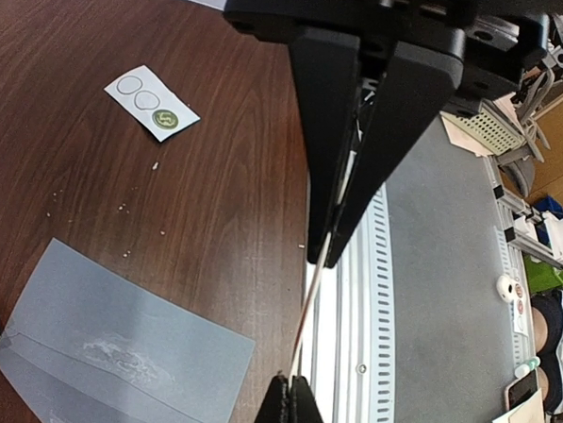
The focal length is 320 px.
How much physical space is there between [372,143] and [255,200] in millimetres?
276

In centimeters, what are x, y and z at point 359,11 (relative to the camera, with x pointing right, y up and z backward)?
(2.0, 5.2, -7.1)

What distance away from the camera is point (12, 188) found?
24.1cm

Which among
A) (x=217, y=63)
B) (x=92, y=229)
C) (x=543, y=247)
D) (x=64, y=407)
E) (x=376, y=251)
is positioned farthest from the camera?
(x=543, y=247)

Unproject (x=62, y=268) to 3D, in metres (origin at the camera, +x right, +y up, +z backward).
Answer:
(-0.199, -0.050, -0.238)

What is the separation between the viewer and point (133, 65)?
364mm

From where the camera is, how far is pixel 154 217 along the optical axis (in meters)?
0.298

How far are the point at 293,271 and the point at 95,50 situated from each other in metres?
0.394

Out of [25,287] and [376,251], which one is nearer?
[25,287]

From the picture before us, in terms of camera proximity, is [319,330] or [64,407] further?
[319,330]

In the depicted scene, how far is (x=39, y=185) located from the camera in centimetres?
25.6

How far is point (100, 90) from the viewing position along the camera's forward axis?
0.329m

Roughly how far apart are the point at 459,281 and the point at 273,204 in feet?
1.085

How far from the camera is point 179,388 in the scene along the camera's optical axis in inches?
9.42

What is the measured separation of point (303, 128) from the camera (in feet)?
0.297

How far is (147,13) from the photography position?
418mm

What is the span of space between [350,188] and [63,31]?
492 mm

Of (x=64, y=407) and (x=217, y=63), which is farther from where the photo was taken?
(x=217, y=63)

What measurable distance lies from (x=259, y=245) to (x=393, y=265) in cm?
18.6

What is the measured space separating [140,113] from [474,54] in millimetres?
346

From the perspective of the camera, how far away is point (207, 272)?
29.9cm

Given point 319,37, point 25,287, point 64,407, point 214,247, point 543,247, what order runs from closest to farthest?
point 319,37
point 64,407
point 25,287
point 214,247
point 543,247

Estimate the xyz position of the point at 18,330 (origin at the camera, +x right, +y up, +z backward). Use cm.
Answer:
(-22.9, -10.0, -19.7)
